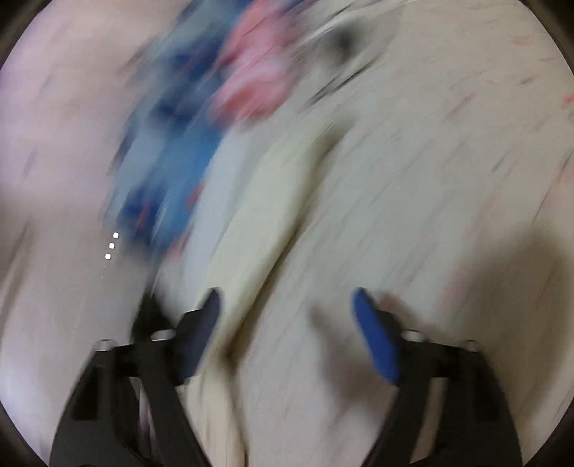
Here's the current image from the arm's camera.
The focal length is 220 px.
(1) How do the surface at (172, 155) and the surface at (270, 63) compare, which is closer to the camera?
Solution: surface at (270, 63)
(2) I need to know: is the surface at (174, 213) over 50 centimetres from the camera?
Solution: yep
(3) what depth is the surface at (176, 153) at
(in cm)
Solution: 83.9
